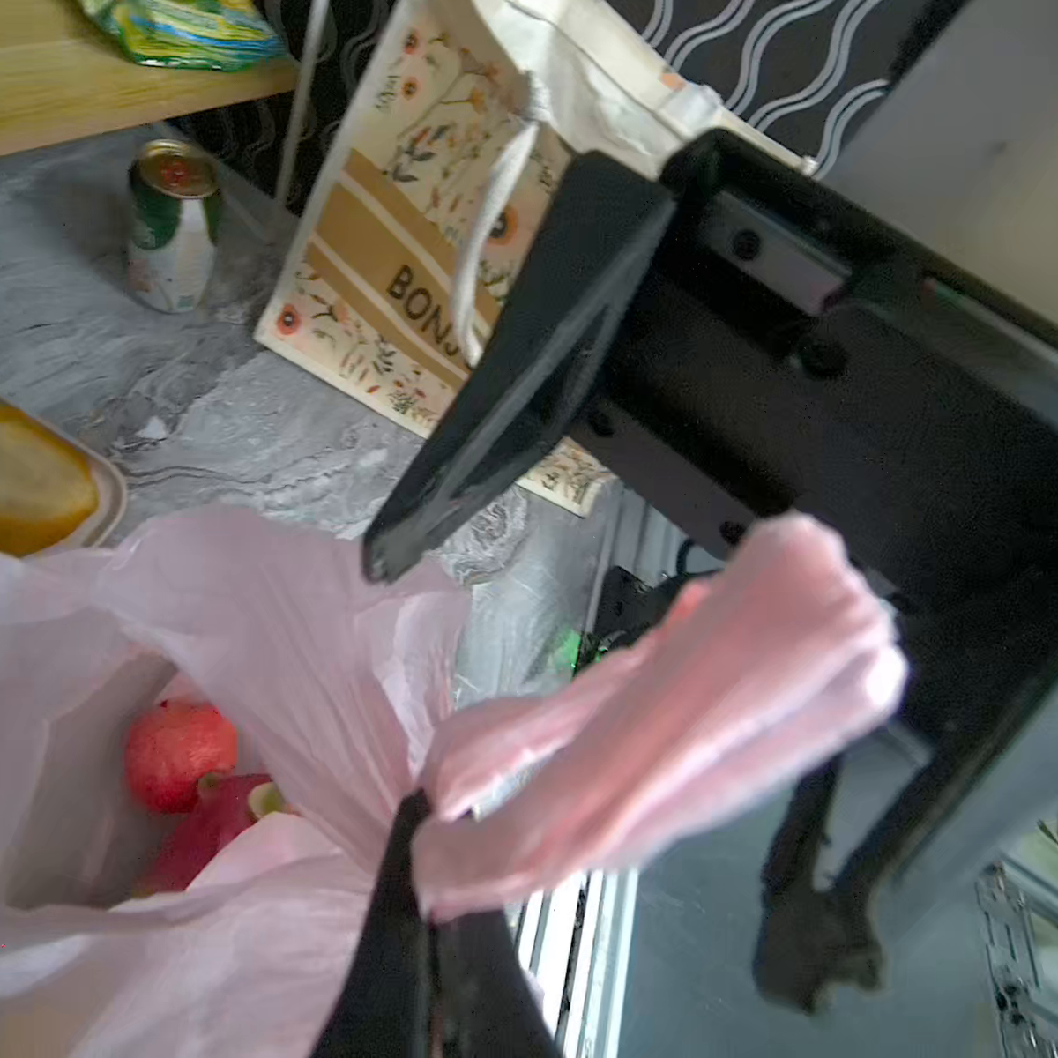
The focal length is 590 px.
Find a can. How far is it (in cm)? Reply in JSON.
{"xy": [171, 174], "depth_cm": 42.4}
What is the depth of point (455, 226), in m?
0.410
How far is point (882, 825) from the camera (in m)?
0.079
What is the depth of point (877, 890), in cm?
7.5
